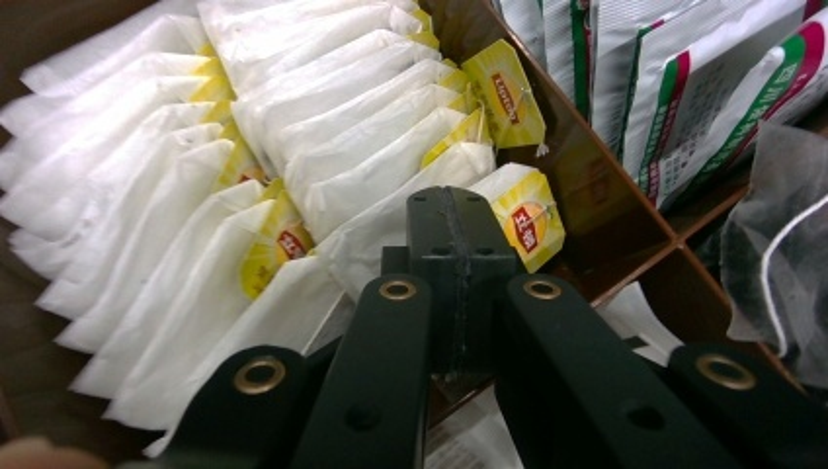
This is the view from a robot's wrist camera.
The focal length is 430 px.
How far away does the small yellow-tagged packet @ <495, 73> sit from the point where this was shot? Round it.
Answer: 0.12 meters.
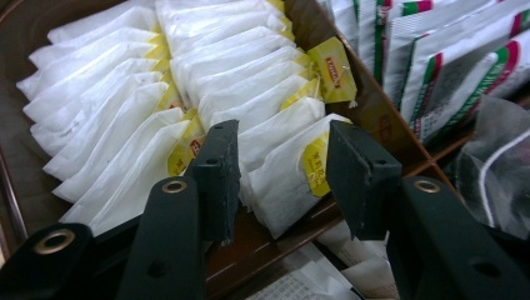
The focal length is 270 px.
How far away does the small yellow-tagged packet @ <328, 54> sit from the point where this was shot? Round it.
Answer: 0.12 meters.
